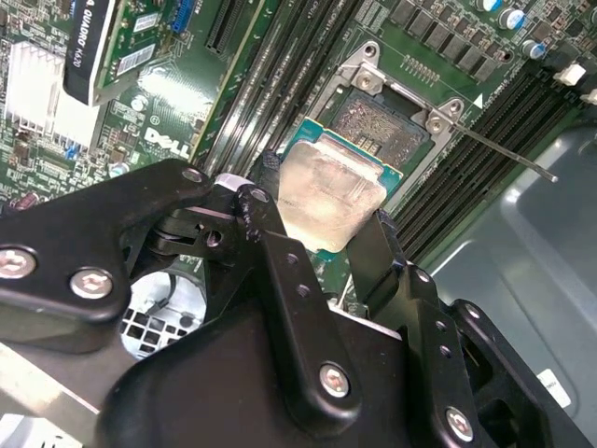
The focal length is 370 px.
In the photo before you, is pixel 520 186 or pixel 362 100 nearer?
pixel 362 100

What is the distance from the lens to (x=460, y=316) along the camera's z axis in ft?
0.361

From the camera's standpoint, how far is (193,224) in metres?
0.103

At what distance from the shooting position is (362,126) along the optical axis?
202 millimetres

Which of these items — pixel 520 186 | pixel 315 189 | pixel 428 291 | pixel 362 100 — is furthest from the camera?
pixel 520 186

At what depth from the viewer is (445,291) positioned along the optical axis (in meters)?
0.240

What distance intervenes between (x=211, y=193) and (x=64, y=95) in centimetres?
13.0

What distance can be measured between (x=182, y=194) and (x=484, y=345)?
0.092 metres

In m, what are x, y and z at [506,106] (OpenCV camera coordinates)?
(0.112, -0.062, 0.196)

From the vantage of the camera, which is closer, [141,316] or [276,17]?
[276,17]

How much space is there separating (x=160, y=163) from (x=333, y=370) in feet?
0.237

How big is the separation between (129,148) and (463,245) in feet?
0.708

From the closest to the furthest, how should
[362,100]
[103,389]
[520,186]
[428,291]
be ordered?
[103,389]
[428,291]
[362,100]
[520,186]

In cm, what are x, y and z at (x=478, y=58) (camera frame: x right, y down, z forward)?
(9.0, -8.1, 18.2)

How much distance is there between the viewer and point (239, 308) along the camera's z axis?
3.04 inches

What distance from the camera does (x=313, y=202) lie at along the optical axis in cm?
14.6

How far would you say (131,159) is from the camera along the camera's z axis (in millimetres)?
217

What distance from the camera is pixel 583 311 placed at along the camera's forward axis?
160mm

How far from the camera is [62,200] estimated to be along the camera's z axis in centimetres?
7.3

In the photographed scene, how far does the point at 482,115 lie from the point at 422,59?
4.8 cm

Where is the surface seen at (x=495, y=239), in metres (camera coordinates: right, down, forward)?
(0.119, 0.010, 0.220)

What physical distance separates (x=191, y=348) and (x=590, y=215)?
19.9cm

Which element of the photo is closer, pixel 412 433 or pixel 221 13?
pixel 412 433
